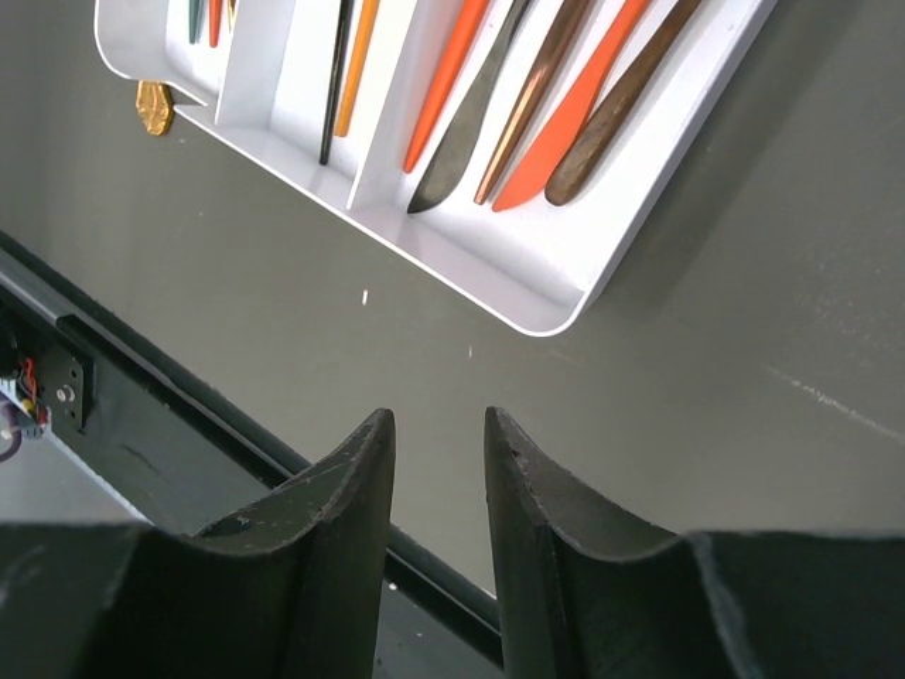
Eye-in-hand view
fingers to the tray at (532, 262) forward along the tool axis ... 92 millimetres
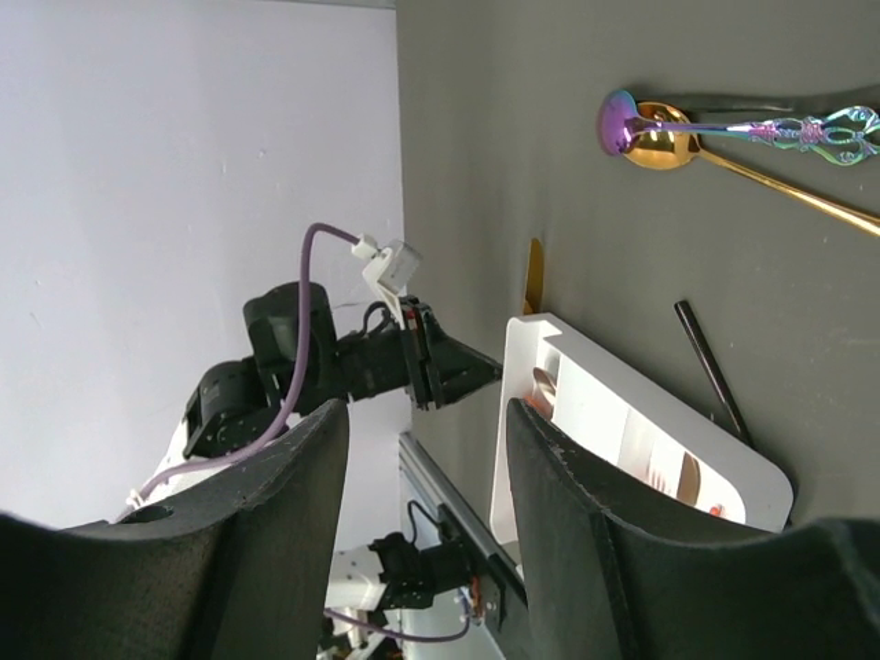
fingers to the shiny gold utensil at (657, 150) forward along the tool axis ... 225 millimetres
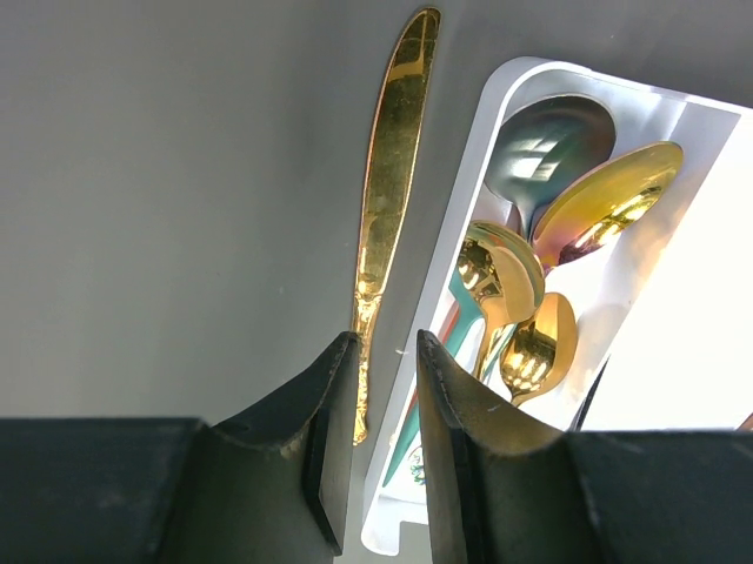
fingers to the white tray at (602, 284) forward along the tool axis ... 56 millimetres
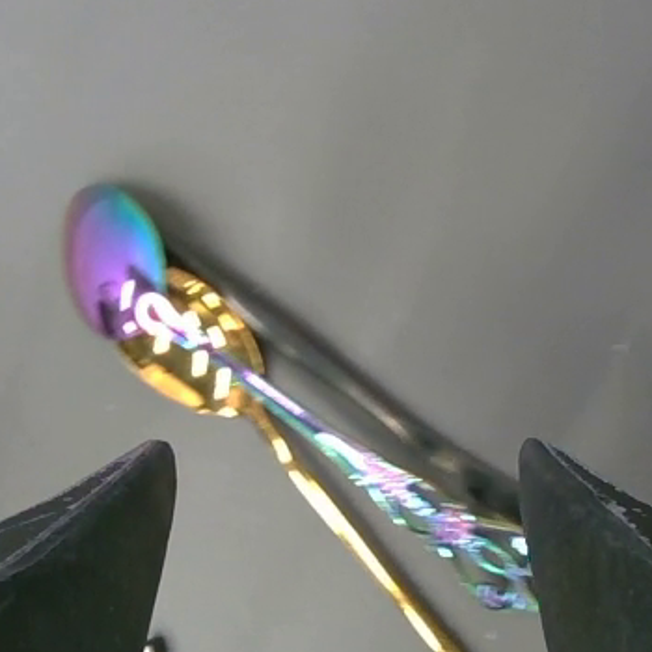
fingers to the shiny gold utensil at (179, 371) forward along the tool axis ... 59 millimetres
